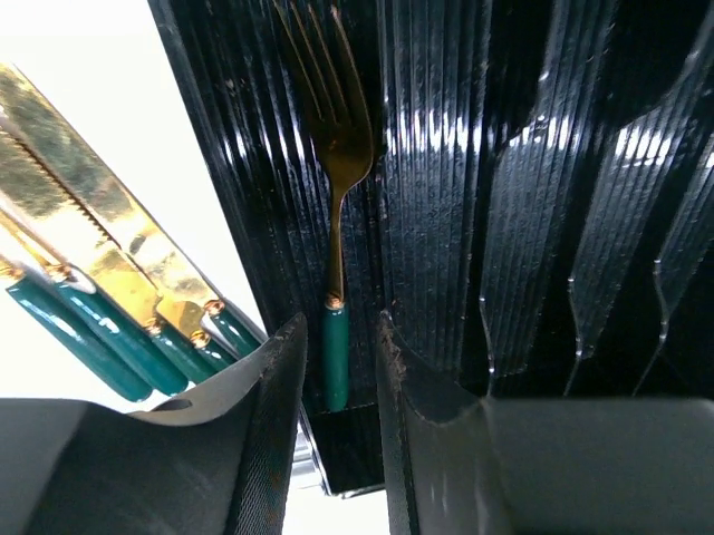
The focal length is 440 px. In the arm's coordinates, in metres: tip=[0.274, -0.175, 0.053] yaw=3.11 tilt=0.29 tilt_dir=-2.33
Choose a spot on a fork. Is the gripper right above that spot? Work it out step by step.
Fork: at (336, 110)
Where the gripper would land: (325, 258)
Offset right in the image ~ 0.006 m
Offset up in the image ~ 0.060 m
Image right, in the arm's axes = (cos(yaw), sin(yaw)) = (cos(3.11), sin(3.11)) = (-1.000, 0.032)
Image up, in the arm's axes = (-sin(yaw), cos(yaw)) = (-0.032, -1.000)
Move = offset right * image right + offset up * image up = 0.006 * (-1.000, 0.032) + 0.060 * (-0.032, -1.000) = (-0.008, -0.060) m
Target = tip + move = (0.274, -0.175) + (-0.008, -0.060) = (0.266, -0.235) m
Distance to move = sqrt((-0.008)**2 + (-0.060)**2) = 0.061 m
Lined up (within 0.02 m)? 0.061 >= 0.02, so no
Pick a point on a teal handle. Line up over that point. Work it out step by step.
Teal handle: at (70, 331)
Where the gripper would land: (325, 258)
Offset right in the image ~ -0.105 m
Offset up in the image ~ -0.022 m
Image right, in the arm's axes = (cos(yaw), sin(yaw)) = (cos(3.11), sin(3.11)) = (-1.000, 0.032)
Image up, in the arm's axes = (-sin(yaw), cos(yaw)) = (-0.032, -1.000)
Move = offset right * image right + offset up * image up = -0.105 * (-1.000, 0.032) + (-0.022) * (-0.032, -1.000) = (0.106, 0.019) m
Target = tip + move = (0.274, -0.175) + (0.106, 0.019) = (0.380, -0.156) m
Distance to move = sqrt(0.106**2 + 0.019**2) = 0.108 m
Lined up to begin with (within 0.02 m)? 0.108 >= 0.02, so no
